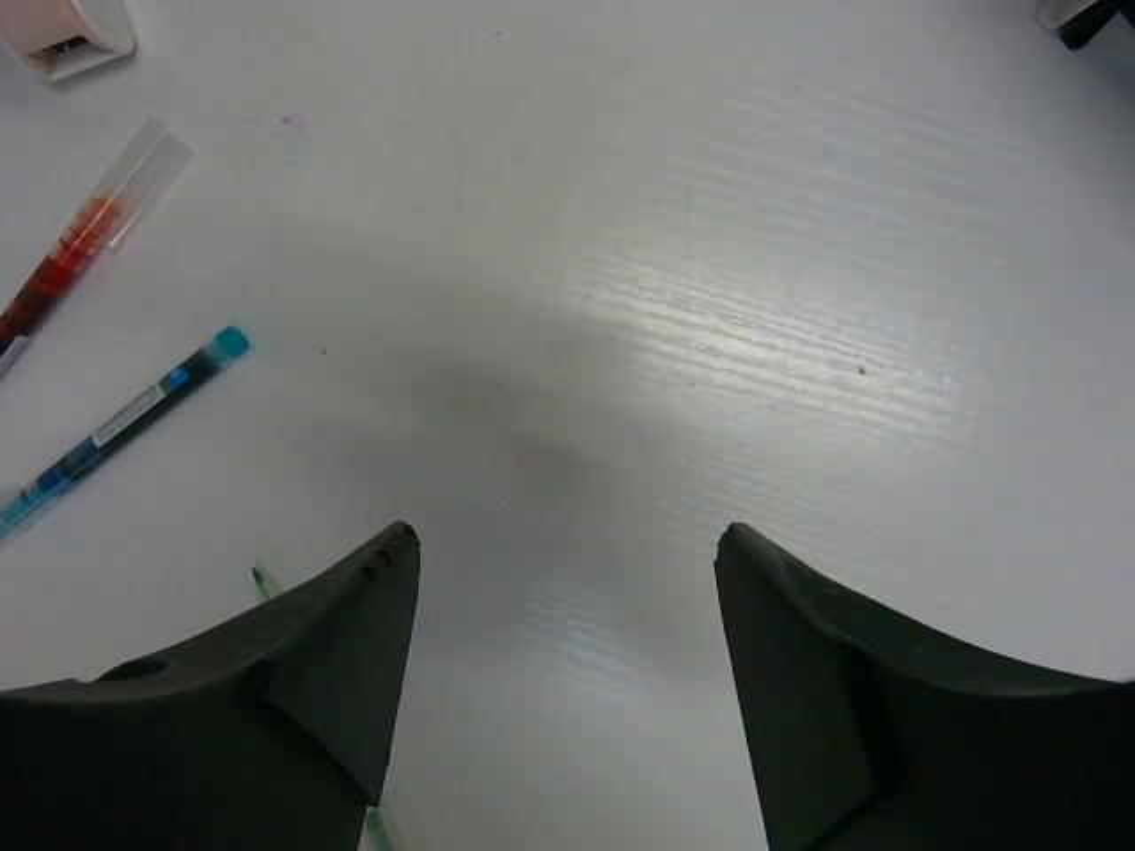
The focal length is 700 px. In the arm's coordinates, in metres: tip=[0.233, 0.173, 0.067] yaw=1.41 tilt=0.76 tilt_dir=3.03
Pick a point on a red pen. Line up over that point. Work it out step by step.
Red pen: at (71, 249)
Spot straight below the gripper: (581, 479)
Error right in the picture ≈ -0.166 m
Error up in the picture ≈ 0.076 m
Picture right, in the arm's axes = (cos(yaw), sin(yaw)) = (cos(1.41), sin(1.41)) = (0.160, 0.987)
Picture up, in the arm's axes = (-sin(yaw), cos(yaw)) = (-0.987, 0.160)
Move = error right * picture right + error up * picture up = -0.166 * (0.160, 0.987) + 0.076 * (-0.987, 0.160) = (-0.102, -0.152) m
Goal = tip + move = (0.233, 0.173) + (-0.102, -0.152) = (0.131, 0.021) m
Distance to move = sqrt((-0.102)^2 + (-0.152)^2) = 0.183 m
Already lined up (within 0.02 m)? 0.183 >= 0.02, so no
